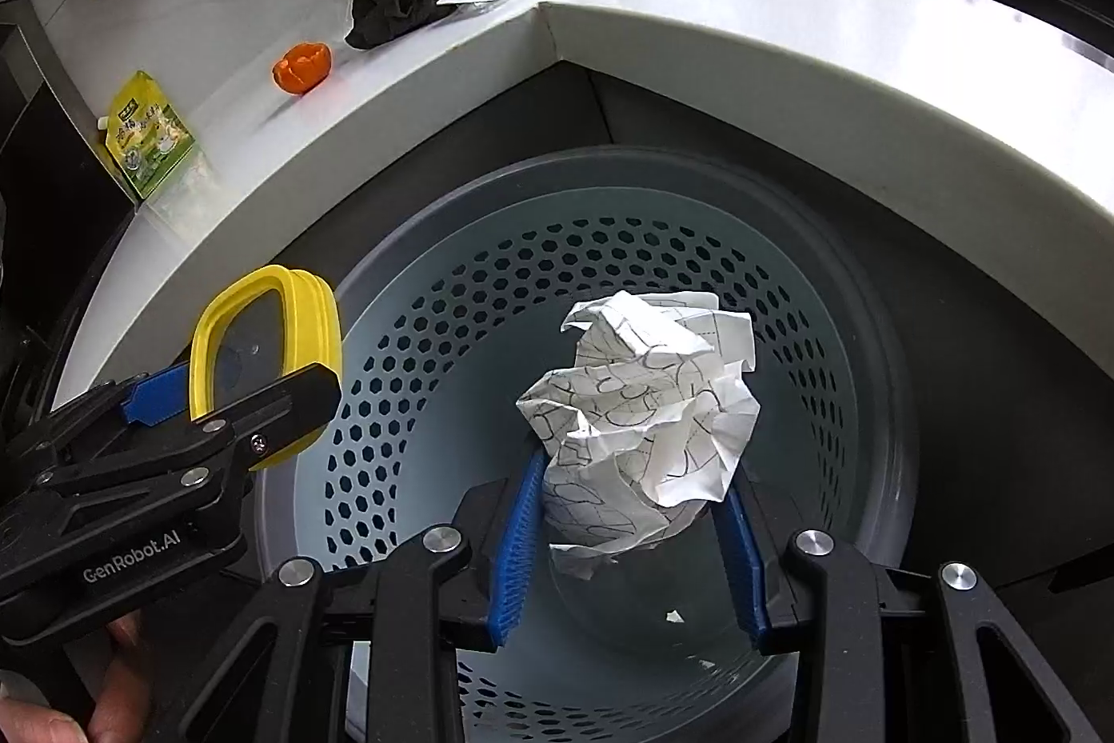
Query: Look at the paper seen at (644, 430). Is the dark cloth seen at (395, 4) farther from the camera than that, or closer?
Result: farther
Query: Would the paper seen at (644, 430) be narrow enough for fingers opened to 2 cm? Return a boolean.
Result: false
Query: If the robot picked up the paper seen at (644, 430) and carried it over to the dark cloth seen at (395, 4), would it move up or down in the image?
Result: up
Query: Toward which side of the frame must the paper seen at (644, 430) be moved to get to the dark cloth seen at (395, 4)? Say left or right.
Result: left
